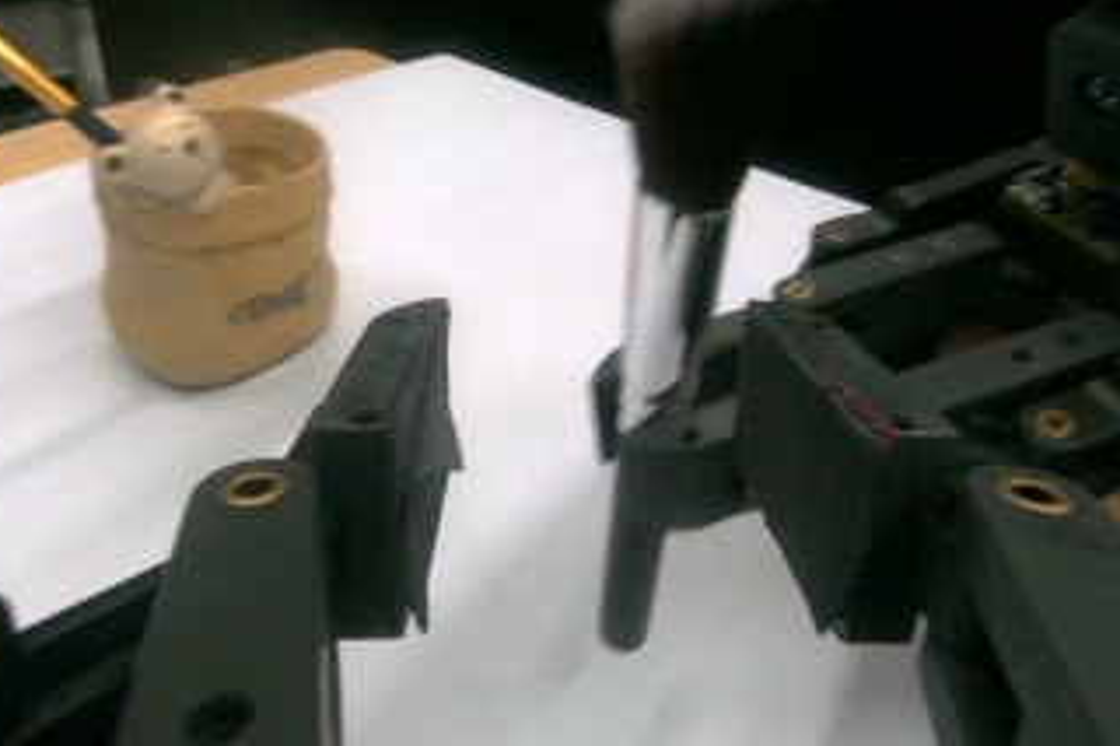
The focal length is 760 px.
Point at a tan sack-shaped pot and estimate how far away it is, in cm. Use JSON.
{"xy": [218, 271], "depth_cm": 24.8}
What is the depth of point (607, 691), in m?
0.206
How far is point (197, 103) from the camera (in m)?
0.520
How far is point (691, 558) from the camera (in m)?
0.245
